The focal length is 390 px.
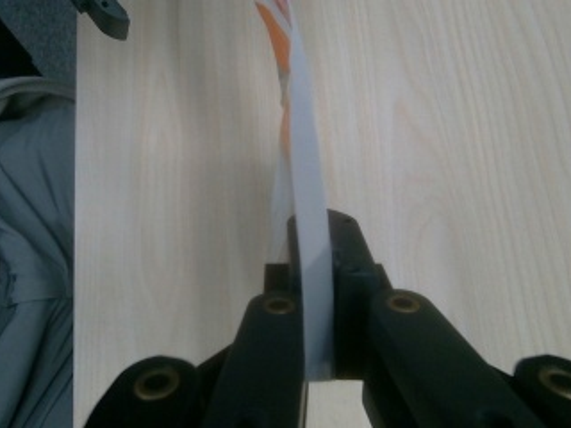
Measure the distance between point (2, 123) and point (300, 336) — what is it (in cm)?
41.8

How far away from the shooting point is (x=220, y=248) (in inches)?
10.72

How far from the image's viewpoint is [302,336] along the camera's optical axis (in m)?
0.067

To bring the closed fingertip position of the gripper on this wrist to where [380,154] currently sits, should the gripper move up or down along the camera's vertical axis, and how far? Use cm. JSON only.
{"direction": "up", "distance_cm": 5.2}

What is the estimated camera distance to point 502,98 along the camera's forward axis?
0.287 meters

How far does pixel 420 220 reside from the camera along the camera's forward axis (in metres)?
0.274

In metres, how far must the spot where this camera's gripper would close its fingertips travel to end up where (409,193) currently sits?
0.185

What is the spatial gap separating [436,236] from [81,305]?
0.253 metres

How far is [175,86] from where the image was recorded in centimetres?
29.0

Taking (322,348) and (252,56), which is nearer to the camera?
(322,348)

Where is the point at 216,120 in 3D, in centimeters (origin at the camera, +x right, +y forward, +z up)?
(-5.1, 28.7, 6.9)

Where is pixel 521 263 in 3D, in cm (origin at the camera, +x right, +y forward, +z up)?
(16.4, 26.9, -3.4)

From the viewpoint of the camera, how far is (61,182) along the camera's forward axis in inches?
13.26

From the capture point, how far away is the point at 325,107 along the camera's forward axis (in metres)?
0.287

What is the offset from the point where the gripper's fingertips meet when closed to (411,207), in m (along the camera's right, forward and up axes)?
(0.081, 0.163, 0.013)

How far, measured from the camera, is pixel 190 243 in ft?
0.895

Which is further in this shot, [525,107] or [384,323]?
[525,107]

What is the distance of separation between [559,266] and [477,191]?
75mm

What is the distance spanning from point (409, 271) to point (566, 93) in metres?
0.179

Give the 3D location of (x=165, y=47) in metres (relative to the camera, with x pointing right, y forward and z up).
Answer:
(-0.092, 0.295, 0.128)

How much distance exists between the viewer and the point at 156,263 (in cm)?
27.1

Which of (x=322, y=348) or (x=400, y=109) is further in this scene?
(x=400, y=109)

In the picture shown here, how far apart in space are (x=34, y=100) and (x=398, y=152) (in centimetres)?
36.2

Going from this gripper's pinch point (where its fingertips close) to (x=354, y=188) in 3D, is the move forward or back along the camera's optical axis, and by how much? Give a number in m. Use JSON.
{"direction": "forward", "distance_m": 0.166}
